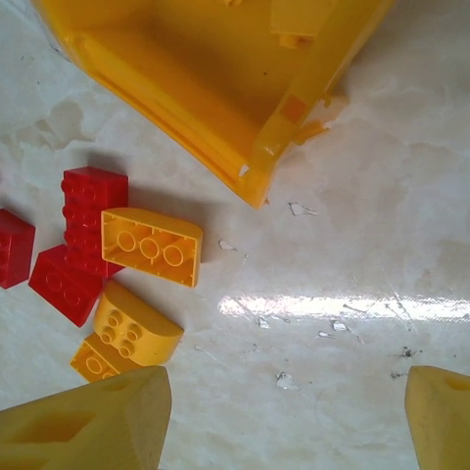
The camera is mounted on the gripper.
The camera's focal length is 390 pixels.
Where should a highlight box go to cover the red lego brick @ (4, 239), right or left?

left

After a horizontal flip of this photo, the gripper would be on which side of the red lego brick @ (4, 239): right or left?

left

